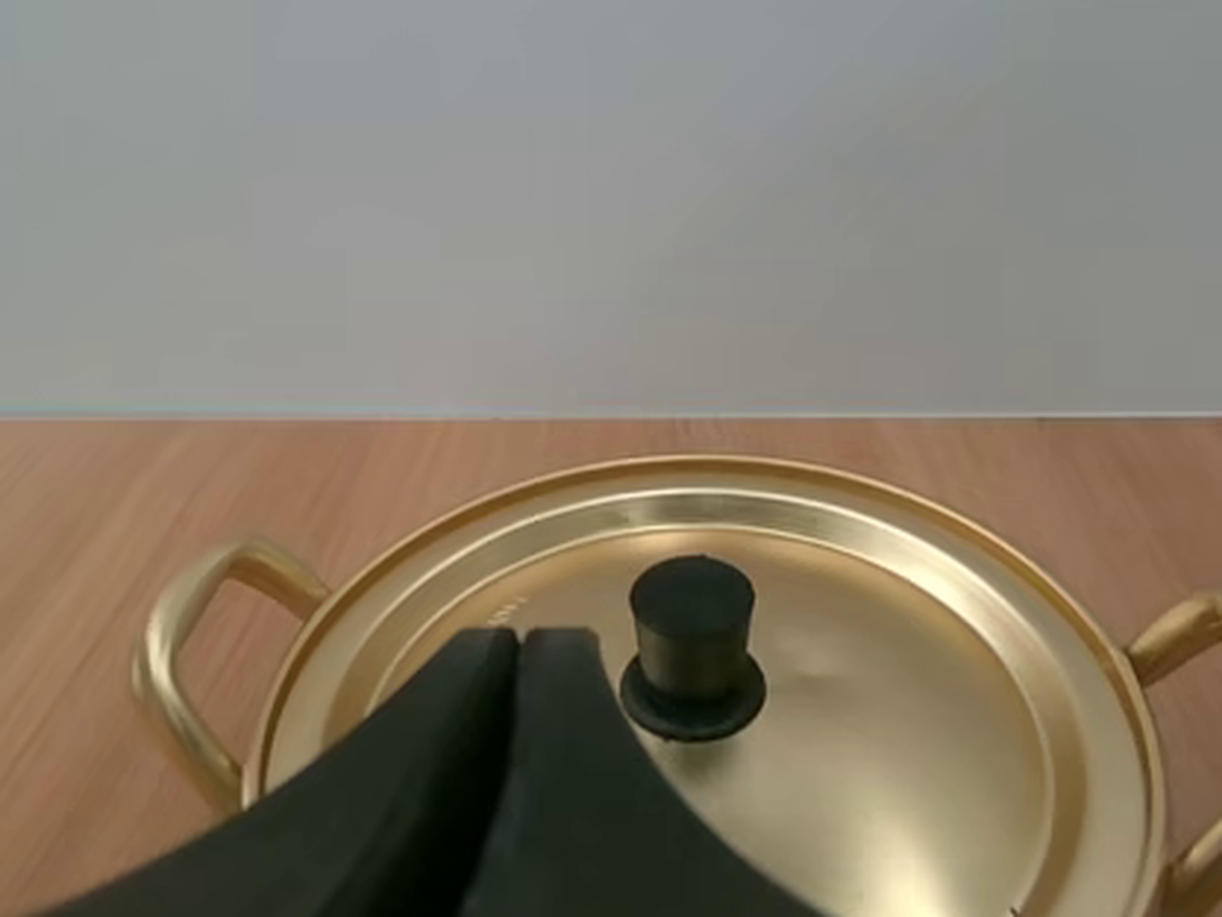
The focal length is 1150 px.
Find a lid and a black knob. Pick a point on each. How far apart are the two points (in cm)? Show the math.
Lid: pixel (944, 777), depth: about 19.6 cm
Black knob: pixel (691, 683), depth: about 20.2 cm
Gap across the image: about 4.6 cm
Depth gap = 20.2 - 19.6 = 0.6 cm
Distance = sqrt(gap across the image^2 + depth gap^2) = sqrt(4.6^2 + 0.6^2) = 4.6 cm
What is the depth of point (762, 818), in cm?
18.9
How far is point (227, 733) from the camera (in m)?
0.300
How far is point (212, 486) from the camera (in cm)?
40.3
